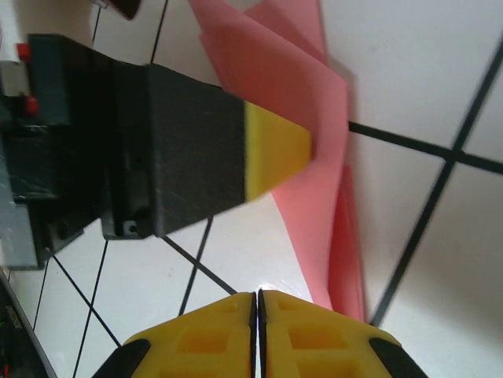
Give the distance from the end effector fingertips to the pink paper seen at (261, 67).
12.0cm
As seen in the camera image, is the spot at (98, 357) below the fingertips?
yes
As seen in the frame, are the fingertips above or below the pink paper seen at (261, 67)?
below
